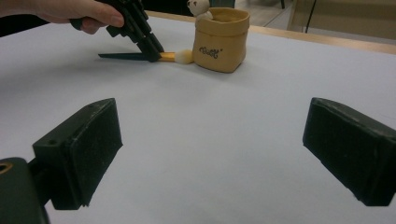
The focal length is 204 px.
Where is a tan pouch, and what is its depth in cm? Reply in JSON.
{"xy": [220, 40], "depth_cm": 28.6}
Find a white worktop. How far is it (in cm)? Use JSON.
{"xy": [224, 130], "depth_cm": 22.3}
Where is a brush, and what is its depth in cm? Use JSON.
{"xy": [140, 56], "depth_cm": 36.0}
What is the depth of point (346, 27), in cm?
129.9
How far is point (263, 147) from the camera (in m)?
0.20
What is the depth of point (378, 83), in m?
0.27
